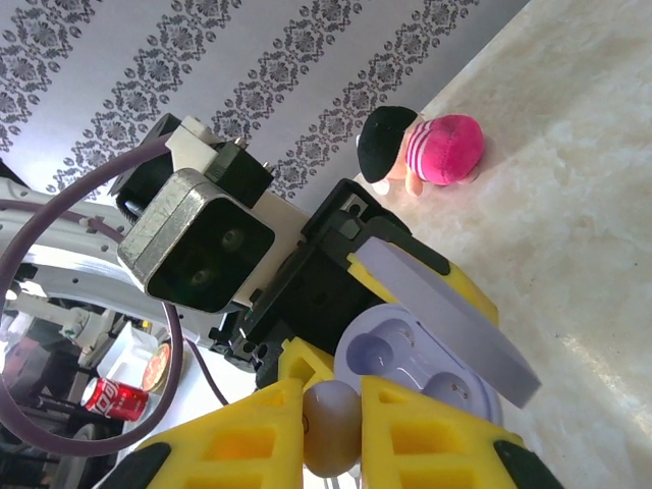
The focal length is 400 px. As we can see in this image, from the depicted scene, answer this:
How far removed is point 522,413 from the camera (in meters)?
0.323

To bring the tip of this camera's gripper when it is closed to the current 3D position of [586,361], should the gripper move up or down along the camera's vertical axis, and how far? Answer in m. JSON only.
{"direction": "down", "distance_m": 0.052}

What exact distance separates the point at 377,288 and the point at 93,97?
62.5 centimetres

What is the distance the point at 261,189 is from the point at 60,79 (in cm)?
59.2

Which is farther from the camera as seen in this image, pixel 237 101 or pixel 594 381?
pixel 237 101

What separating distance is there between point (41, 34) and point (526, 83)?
0.650 m

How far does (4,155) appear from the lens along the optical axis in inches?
24.07

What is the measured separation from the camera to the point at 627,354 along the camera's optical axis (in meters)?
0.293

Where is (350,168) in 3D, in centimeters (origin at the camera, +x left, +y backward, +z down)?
(-4.6, -74.9, -15.0)

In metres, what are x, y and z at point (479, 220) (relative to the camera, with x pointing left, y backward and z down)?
(-0.175, -0.457, -0.032)

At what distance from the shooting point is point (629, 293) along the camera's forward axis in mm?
311

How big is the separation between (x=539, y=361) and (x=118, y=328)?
120.0cm

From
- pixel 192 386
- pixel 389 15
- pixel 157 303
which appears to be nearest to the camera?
pixel 157 303

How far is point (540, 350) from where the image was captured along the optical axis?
337 mm

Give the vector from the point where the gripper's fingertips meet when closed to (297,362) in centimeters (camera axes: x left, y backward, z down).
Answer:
(1.1, -5.9, 0.8)

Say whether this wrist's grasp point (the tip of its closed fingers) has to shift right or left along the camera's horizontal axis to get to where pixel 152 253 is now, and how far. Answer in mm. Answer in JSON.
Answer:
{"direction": "left", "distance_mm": 56}

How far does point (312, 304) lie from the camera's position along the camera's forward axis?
18.1 cm

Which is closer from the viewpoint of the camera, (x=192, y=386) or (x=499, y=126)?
(x=499, y=126)

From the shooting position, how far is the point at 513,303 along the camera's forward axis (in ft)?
1.232

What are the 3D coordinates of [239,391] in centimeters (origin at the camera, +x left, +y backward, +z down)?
(13.5, -62.6, 22.4)

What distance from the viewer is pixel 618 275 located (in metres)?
0.323

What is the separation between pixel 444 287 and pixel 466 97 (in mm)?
573

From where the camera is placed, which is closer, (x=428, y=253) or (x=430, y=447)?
(x=430, y=447)

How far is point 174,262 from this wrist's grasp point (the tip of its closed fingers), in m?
0.069

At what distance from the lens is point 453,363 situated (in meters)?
0.115

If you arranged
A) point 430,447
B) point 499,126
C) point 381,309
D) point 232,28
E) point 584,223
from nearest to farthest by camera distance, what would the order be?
point 430,447 < point 381,309 < point 584,223 < point 499,126 < point 232,28

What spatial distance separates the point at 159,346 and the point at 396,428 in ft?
2.915
